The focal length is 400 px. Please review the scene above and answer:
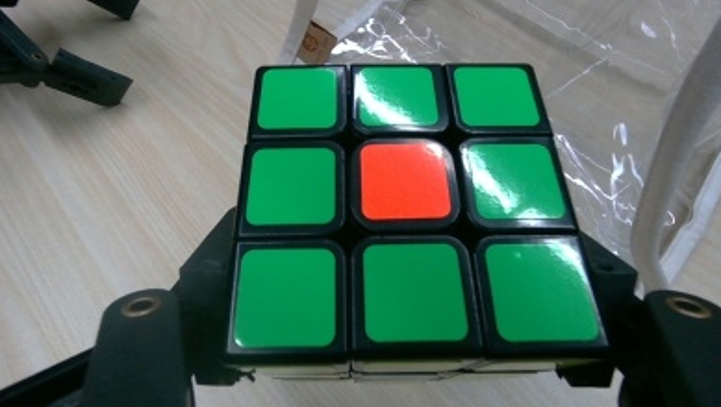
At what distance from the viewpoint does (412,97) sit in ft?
0.227

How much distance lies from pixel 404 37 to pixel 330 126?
26.1 centimetres

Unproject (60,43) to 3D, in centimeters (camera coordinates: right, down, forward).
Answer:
(-21.7, -11.6, 28.4)

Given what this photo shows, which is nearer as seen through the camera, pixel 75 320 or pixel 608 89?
pixel 75 320

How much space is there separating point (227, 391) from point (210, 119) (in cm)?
16.1

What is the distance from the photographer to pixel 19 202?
0.217 m

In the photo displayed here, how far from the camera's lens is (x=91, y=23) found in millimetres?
297

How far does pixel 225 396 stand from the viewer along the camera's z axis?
0.565 feet

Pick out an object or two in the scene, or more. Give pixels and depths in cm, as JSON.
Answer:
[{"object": "puzzle cube", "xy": [410, 209], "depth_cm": 6.1}, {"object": "small tan tag", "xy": [314, 41], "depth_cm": 23.9}]

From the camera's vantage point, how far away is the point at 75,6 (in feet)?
1.005

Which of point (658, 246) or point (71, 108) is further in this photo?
point (71, 108)

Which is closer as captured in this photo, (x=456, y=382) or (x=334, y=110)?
(x=334, y=110)

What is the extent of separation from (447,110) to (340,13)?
279 mm

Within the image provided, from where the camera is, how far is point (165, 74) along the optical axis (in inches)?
10.69

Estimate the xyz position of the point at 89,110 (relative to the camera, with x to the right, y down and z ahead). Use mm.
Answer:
(-173, -60, 253)

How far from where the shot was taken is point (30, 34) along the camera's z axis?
0.288 metres

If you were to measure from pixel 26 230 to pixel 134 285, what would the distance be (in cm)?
7.1

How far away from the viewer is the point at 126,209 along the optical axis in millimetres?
217
